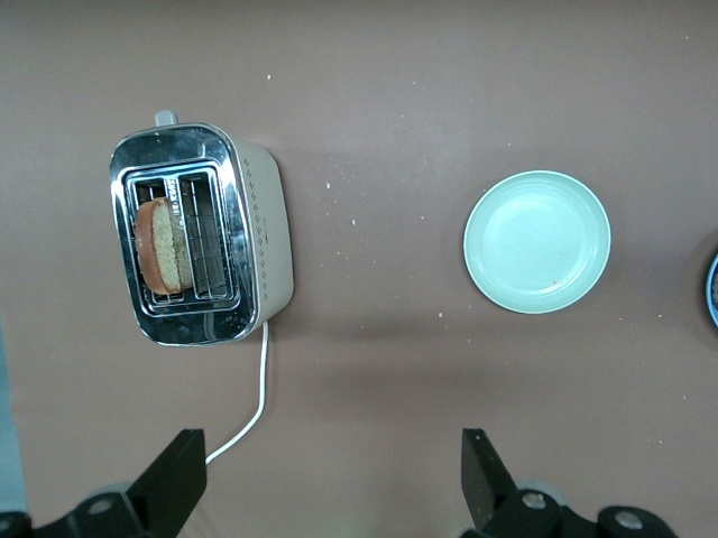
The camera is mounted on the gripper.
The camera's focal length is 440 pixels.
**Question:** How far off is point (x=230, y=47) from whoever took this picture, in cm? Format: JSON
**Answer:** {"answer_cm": 62.3}

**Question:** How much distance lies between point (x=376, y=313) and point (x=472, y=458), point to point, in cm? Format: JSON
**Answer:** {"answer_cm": 52.2}

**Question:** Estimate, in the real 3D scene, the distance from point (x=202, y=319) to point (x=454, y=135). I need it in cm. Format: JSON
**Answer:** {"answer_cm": 41.5}

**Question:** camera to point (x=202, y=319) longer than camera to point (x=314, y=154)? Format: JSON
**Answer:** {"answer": false}

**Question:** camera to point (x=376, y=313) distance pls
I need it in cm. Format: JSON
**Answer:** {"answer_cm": 65.7}

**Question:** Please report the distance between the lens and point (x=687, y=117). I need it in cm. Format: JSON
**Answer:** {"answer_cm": 57.8}

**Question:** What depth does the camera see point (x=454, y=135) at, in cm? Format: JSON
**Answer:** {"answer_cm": 61.1}

